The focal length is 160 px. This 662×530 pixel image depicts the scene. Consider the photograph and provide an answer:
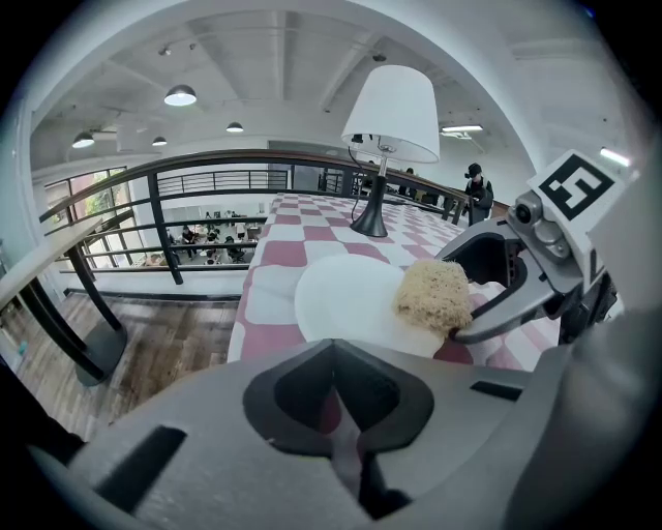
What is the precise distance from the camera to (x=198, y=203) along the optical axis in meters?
5.229

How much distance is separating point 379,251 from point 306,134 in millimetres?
7128

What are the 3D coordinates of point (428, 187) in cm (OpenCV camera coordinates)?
(82.2, -64.5, 113.0)

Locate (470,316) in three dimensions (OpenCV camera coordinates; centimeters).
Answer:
(11.5, 4.4, 10.2)

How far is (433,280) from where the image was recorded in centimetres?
13.4

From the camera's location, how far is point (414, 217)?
2.336 ft

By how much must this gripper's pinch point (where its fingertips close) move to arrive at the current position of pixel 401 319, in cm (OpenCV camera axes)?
(6.2, 0.2, 3.5)

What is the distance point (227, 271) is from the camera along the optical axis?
3.898ft

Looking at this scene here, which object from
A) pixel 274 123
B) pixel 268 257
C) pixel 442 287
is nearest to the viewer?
pixel 442 287

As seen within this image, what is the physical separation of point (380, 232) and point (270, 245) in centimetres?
25.4

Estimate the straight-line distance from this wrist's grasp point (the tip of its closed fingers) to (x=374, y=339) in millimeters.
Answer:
40

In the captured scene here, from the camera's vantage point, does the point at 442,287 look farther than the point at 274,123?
No

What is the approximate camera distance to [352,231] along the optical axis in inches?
14.76

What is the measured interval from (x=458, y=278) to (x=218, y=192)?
1149mm

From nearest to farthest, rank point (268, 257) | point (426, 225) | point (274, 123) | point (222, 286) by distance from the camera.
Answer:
point (268, 257), point (426, 225), point (222, 286), point (274, 123)

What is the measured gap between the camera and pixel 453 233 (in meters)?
0.607

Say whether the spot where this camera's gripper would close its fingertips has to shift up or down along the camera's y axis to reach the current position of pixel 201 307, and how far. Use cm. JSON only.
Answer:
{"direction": "down", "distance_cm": 27.4}

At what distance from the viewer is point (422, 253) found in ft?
1.069

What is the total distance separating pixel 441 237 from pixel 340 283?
1.652 feet

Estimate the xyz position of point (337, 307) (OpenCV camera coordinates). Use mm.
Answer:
(6, 44, 152)

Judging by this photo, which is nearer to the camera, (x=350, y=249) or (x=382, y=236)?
(x=350, y=249)

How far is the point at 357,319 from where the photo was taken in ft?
0.478

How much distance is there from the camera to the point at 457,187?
4.409 meters

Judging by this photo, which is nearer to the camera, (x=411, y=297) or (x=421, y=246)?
(x=411, y=297)

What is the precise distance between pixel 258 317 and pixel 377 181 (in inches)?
14.08

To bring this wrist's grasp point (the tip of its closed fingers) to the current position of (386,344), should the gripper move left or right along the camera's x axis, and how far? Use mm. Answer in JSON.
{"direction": "right", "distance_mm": 41}

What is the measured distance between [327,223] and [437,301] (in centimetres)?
33.7
